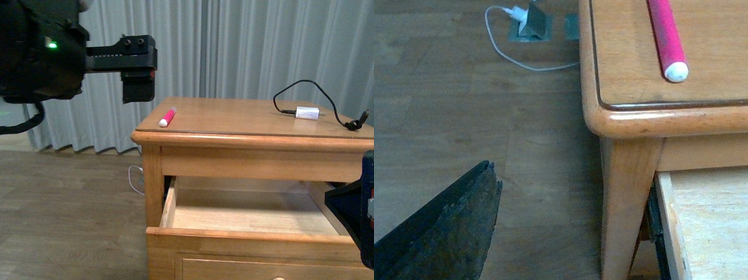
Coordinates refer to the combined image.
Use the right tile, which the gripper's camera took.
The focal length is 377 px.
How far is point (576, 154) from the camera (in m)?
0.81
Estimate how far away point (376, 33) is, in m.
1.05
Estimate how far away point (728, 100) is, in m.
0.24
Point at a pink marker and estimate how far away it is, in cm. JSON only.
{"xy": [664, 21], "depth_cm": 26.6}
